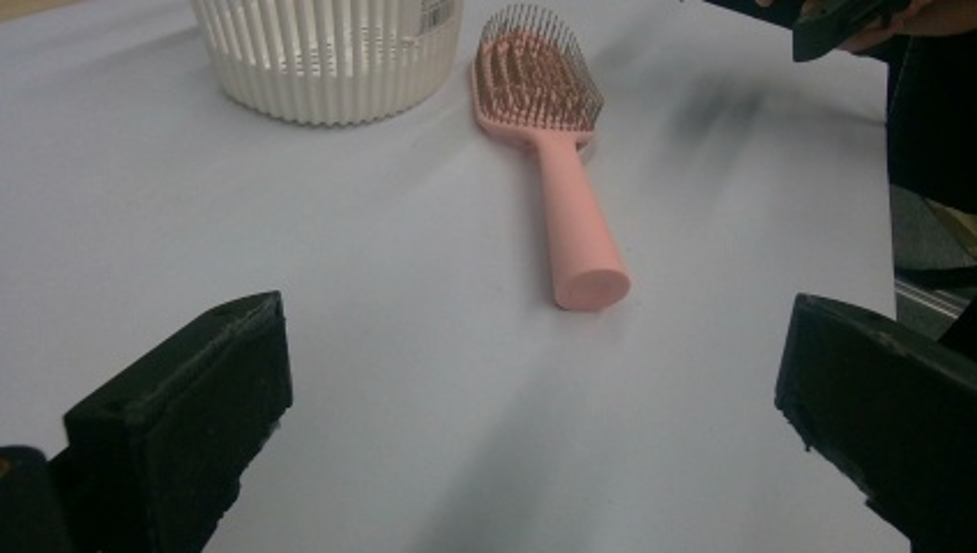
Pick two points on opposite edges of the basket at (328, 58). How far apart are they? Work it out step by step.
True size ≈ 13.0 cm
Edges: (213, 63), (452, 63)
Apparent size = 452 - 213 = 239 px
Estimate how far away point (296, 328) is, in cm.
19.4
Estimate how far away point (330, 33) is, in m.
0.229
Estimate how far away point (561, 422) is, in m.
0.185
